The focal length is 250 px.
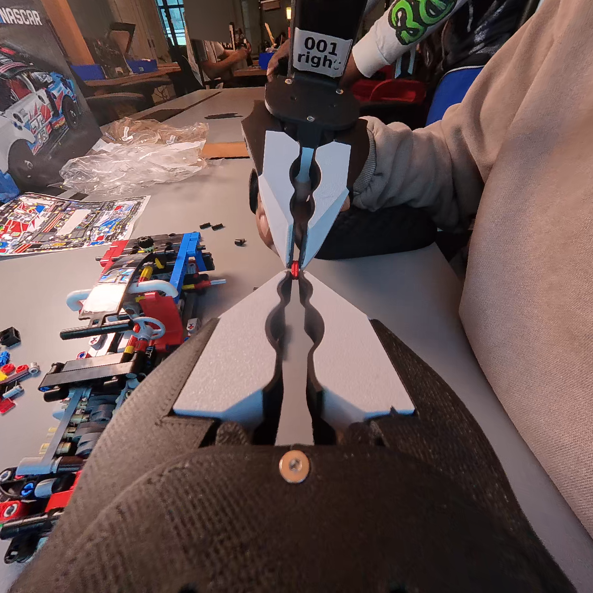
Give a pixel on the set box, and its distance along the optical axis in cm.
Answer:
[35, 96], 42.8 cm

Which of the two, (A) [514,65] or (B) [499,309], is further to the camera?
(A) [514,65]

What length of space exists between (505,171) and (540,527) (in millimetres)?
234

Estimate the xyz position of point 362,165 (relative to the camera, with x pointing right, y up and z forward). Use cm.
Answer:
(4.7, 9.3, 17.7)

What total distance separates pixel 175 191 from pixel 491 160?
0.483 metres

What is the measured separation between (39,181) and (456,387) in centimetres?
69.1

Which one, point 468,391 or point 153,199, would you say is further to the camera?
point 153,199

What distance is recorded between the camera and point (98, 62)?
226.7 cm

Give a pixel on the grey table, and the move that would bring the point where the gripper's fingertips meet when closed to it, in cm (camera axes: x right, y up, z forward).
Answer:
[369, 298], offset (7.4, -1.6, 10.2)

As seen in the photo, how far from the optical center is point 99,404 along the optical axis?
153 mm

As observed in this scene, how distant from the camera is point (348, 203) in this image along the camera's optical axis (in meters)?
0.191

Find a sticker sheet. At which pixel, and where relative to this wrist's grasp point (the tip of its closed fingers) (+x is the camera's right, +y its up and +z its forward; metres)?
[67,221], offset (-0.365, 0.105, 0.244)

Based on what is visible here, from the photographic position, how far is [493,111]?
9.46 inches

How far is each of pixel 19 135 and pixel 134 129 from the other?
7.83 inches

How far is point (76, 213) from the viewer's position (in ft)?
1.366

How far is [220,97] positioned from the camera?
115.6 centimetres

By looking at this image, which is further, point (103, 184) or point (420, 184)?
point (103, 184)

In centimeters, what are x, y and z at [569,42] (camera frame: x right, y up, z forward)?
(17.9, 16.6, 16.3)

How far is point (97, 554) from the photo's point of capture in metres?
0.040

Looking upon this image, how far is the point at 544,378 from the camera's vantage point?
150mm
